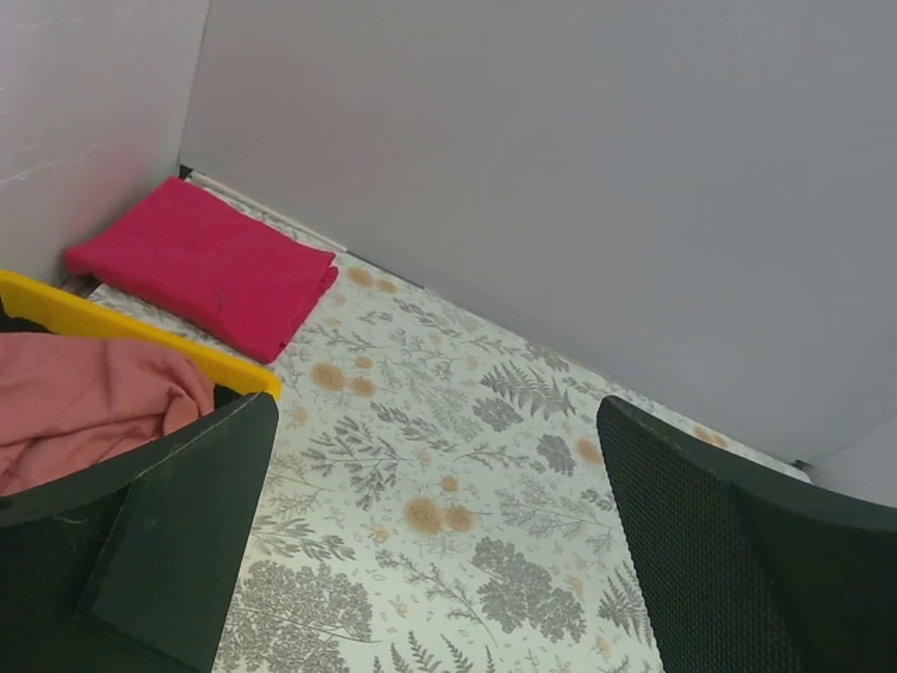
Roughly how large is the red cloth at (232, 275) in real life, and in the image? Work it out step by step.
True size ~ 22.6 cm
Opposite edges: (118, 222), (309, 312)
Size in the image = sqrt((309 - 118)**2 + (312 - 222)**2) = 211 px
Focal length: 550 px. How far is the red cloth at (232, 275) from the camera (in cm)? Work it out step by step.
Distance from the camera = focal length * true size / size in the image = 550 * 22.6 / 211 = 58.9 cm
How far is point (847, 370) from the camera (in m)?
0.873
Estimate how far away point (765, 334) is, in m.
0.844
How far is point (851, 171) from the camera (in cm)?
68.7
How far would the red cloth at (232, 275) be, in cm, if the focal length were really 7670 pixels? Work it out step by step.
Distance from the camera = focal length * true size / size in the image = 7670 * 22.6 / 211 = 821.5 cm
